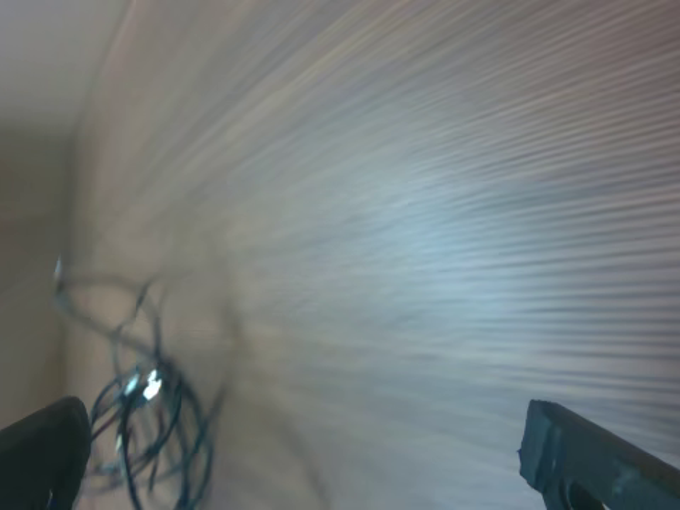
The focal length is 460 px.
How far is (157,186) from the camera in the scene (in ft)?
1.329

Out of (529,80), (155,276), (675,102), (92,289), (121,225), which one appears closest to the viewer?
(675,102)

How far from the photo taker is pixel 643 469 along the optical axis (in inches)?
2.65

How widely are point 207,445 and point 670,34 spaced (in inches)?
12.16

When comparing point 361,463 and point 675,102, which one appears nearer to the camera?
point 675,102

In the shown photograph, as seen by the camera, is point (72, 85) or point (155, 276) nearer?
point (155, 276)

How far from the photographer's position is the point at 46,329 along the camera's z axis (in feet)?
2.737

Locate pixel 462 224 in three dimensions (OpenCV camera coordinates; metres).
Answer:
(0.039, -0.010, 0.150)

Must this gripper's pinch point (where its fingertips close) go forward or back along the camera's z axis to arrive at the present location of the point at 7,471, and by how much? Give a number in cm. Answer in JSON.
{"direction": "back", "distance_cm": 2.9}

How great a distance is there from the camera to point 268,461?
0.786ft

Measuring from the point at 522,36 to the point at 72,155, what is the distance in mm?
879

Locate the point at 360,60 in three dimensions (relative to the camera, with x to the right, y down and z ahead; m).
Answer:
(0.008, -0.081, 0.192)

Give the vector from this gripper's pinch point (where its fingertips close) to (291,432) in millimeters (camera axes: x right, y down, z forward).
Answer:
(-18, 52, 129)

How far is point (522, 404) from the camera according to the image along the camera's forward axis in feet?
0.435

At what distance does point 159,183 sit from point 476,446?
351mm

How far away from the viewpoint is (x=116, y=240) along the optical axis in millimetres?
522

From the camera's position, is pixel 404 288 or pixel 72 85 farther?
pixel 72 85

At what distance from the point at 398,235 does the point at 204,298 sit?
185 millimetres

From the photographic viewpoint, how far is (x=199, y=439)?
0.312 m

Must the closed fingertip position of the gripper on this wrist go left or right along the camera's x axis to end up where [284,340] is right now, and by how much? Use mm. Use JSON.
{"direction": "left", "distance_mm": 23}

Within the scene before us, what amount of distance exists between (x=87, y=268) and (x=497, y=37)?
679mm

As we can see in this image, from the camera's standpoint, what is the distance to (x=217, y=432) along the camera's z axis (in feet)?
0.950

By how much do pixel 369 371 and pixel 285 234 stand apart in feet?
0.281

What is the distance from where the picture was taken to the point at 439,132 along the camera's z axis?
159mm

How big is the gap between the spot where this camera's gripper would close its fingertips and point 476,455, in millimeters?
73

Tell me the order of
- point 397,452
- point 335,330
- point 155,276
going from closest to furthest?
point 397,452, point 335,330, point 155,276

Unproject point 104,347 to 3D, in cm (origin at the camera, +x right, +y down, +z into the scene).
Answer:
(-29.6, 11.6, 55.7)
